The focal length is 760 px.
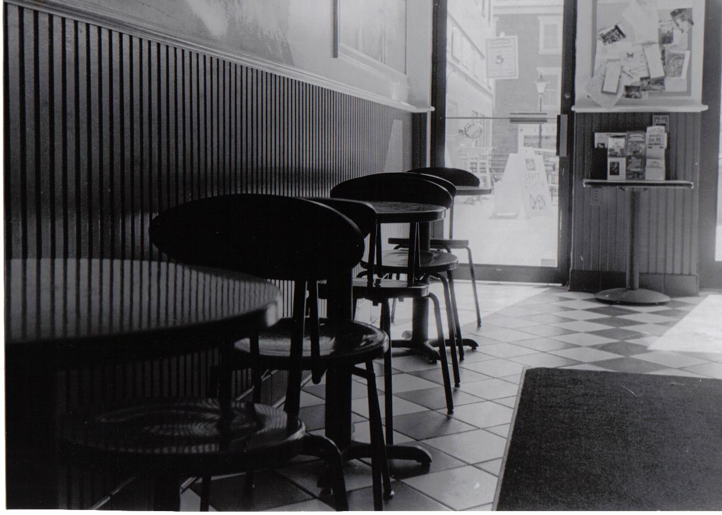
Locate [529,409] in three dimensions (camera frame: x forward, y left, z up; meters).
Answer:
(2.85, -0.63, -0.57)

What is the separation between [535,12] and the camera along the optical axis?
5.74 meters

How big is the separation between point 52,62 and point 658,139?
468 centimetres

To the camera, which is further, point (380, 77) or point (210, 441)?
point (380, 77)

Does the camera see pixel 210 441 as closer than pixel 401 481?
Yes

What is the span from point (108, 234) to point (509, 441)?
1470mm

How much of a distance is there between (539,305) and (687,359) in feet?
4.78

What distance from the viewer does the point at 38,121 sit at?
1504 mm

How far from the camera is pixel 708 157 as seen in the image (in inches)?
214

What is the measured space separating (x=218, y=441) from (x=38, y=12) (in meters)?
0.93

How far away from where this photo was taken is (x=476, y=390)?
3125 mm

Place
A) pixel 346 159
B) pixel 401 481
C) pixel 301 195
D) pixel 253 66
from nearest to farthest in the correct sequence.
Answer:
pixel 401 481 < pixel 253 66 < pixel 301 195 < pixel 346 159

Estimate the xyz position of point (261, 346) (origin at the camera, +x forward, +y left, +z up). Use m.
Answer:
(1.76, 0.23, -0.21)

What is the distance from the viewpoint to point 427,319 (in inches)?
146

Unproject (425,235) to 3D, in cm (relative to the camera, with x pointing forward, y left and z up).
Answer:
(355, -30, 10)

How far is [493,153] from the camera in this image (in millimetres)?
5969

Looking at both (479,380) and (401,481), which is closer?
(401,481)

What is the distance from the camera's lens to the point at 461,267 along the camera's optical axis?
6.06m

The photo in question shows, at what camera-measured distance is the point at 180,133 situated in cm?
213

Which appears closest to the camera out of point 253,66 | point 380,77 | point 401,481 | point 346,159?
point 401,481

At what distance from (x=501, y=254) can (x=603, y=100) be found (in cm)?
136

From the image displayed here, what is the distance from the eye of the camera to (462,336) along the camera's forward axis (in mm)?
3846

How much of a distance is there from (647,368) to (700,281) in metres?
2.41
